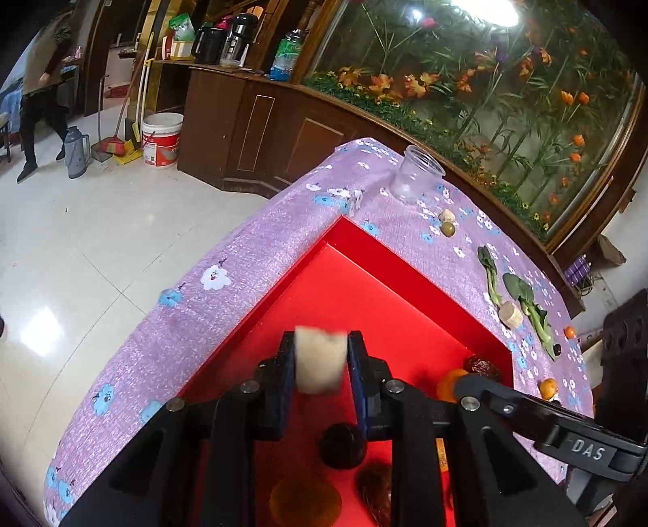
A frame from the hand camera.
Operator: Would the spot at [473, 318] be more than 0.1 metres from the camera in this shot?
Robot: Yes
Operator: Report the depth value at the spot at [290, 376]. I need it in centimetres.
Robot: Estimated at 9.4 centimetres.
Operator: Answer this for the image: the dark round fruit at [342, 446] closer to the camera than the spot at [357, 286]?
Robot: Yes
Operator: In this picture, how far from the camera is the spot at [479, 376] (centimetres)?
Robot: Approximately 11.7 centimetres.
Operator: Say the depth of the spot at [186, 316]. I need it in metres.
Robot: About 0.143 metres from the camera.
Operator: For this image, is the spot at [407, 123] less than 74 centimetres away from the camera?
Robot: No
